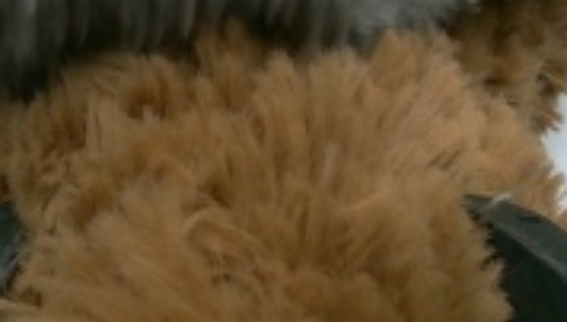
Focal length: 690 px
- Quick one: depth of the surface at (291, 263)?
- 0.078 metres
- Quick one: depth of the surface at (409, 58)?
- 0.103 metres
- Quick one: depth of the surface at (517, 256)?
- 0.087 metres
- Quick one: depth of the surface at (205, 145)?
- 0.085 metres
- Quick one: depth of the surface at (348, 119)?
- 0.091 metres
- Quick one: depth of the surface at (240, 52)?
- 0.098 metres
